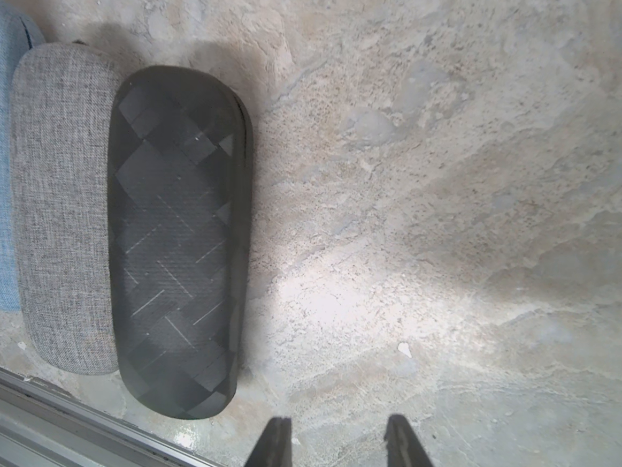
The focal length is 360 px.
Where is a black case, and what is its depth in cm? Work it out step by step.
Pixel: (178, 127)
Edges: (174, 417), (182, 68)
Apparent size = sqrt((182 - 174)**2 + (417 - 68)**2) = 349 px
Real size ~ 15.5 cm
Distance from the camera = focal length * real size / apparent size = 360 * 15.5 / 349 = 16.0 cm
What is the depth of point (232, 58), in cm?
17.1
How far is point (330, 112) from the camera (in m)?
0.16
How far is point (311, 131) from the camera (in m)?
0.16
